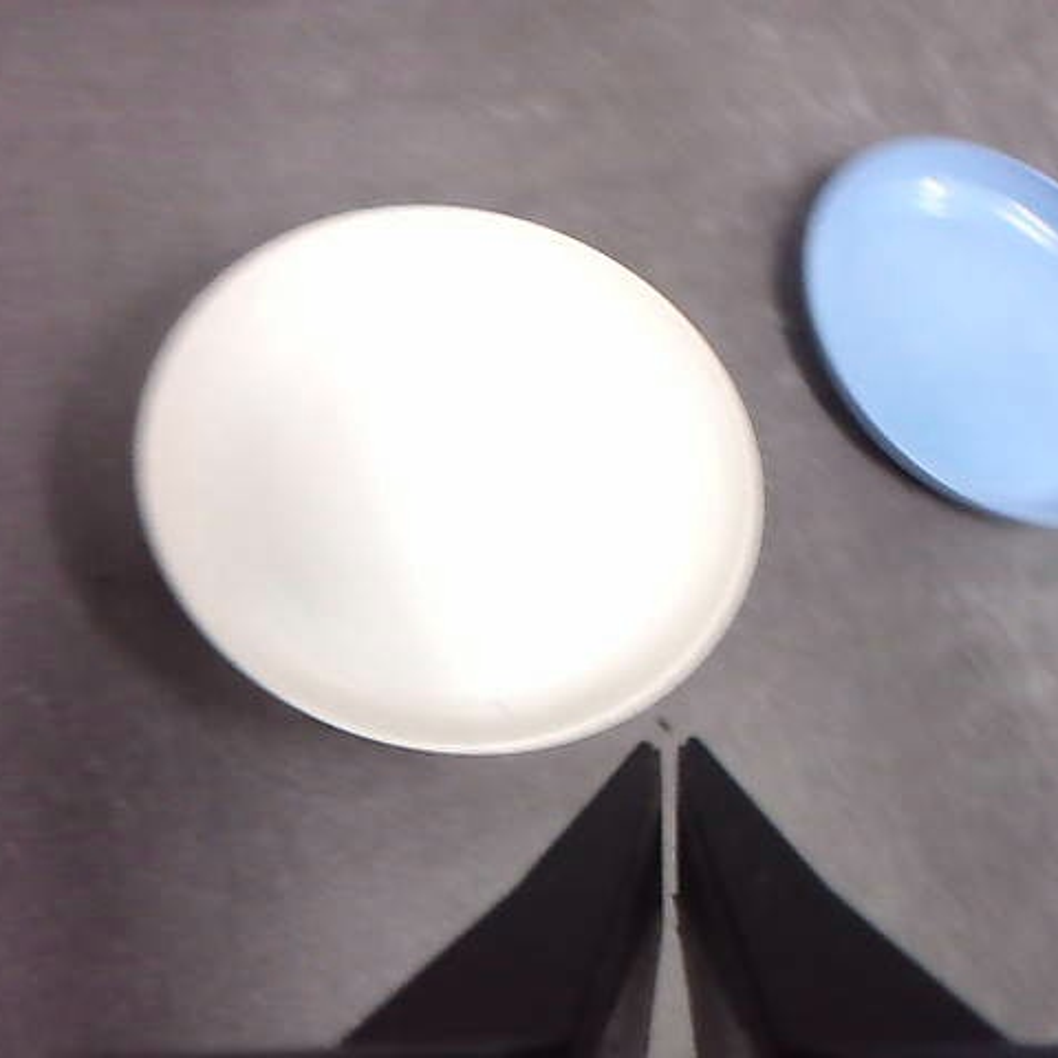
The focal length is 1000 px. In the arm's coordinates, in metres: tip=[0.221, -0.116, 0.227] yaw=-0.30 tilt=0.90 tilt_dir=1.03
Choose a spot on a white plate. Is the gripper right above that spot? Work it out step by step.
White plate: at (448, 474)
Where the gripper would land: (470, 956)
Gap right in the image ≈ -0.025 m
Gap up in the image ≈ 0.156 m
Image right, in the arm's axes = (cos(yaw), sin(yaw)) = (cos(-0.30), sin(-0.30)) = (0.955, -0.296)
Image up, in the arm's axes = (-sin(yaw), cos(yaw)) = (0.296, 0.955)
Move = gap right * image right + gap up * image up = -0.025 * (0.955, -0.296) + 0.156 * (0.296, 0.955) = (0.022, 0.156) m
Target = tip + move = (0.221, -0.116) + (0.022, 0.156) = (0.243, 0.040) m
Distance to move = sqrt(0.022^2 + 0.156^2) = 0.158 m
Lined up (within 0.02 m)? 0.158 >= 0.02, so no
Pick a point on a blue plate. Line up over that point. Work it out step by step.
Blue plate: at (999, 327)
Where the gripper would land: (470, 956)
Gap right in the image ≈ 0.220 m
Gap up in the image ≈ 0.281 m
Image right, in the arm's axes = (cos(yaw), sin(yaw)) = (cos(-0.30), sin(-0.30)) = (0.955, -0.296)
Image up, in the arm's axes = (-sin(yaw), cos(yaw)) = (0.296, 0.955)
Move = gap right * image right + gap up * image up = 0.220 * (0.955, -0.296) + 0.281 * (0.296, 0.955) = (0.293, 0.203) m
Target = tip + move = (0.221, -0.116) + (0.293, 0.203) = (0.514, 0.087) m
Distance to move = sqrt(0.293^2 + 0.203^2) = 0.356 m
Lined up already (within 0.02 m)? 0.356 >= 0.02, so no
